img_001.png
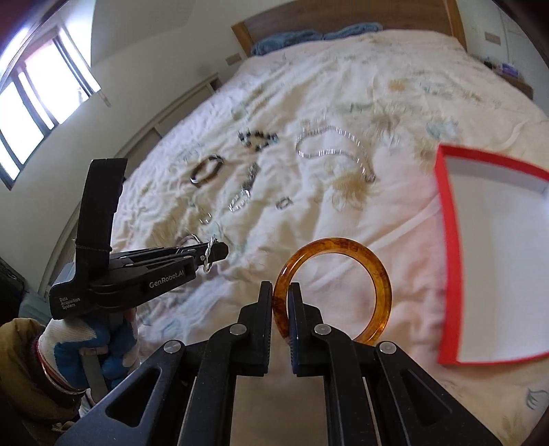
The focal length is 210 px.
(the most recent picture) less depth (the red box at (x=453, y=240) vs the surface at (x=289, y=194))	The red box at (x=453, y=240)
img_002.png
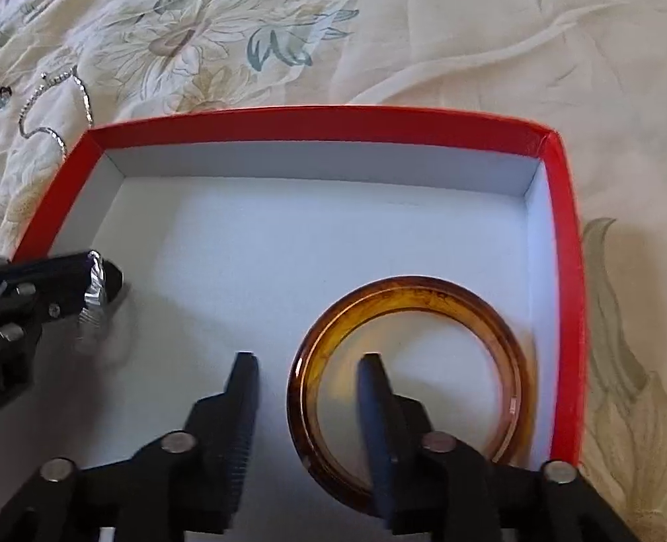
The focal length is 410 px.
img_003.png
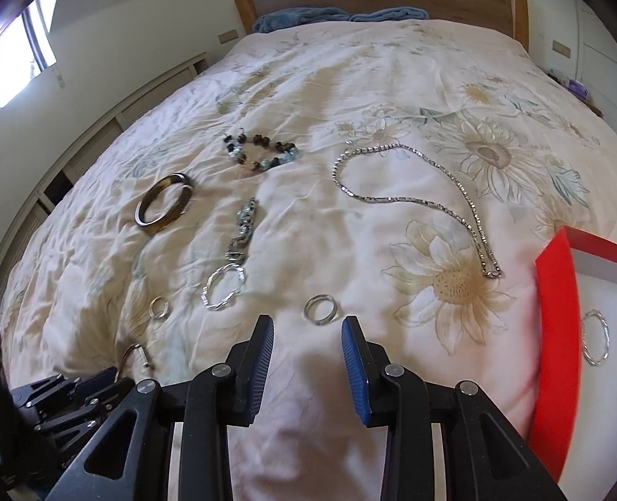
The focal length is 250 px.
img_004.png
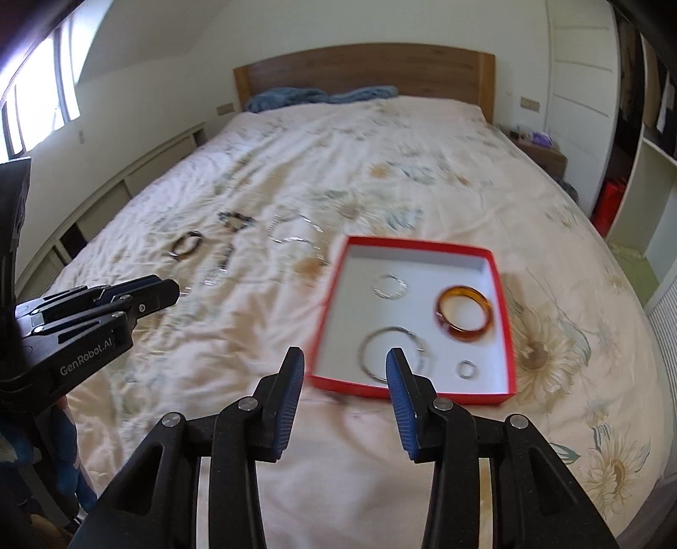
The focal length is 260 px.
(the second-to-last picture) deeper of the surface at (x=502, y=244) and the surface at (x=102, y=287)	The surface at (x=102, y=287)
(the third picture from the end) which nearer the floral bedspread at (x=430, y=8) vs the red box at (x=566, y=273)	The red box
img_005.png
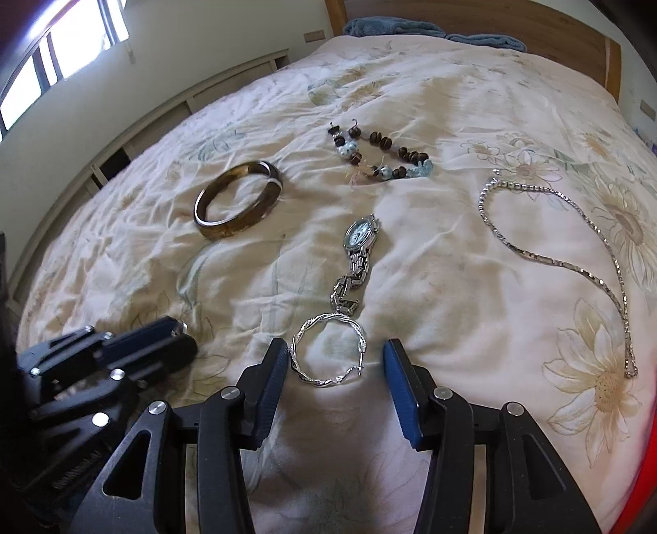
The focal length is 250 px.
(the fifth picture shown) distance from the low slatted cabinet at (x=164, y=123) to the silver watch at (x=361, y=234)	147.7 cm
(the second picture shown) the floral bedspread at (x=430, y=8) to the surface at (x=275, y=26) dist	9.9 cm
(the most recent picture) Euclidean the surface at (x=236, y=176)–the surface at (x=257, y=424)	19.2 cm
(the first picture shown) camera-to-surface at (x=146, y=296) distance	10.9 cm
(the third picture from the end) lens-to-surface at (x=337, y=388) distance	11.3 cm
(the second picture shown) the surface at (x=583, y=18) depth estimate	19.5 cm
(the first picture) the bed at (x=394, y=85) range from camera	34.8 cm
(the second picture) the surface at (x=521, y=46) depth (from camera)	18.6 cm
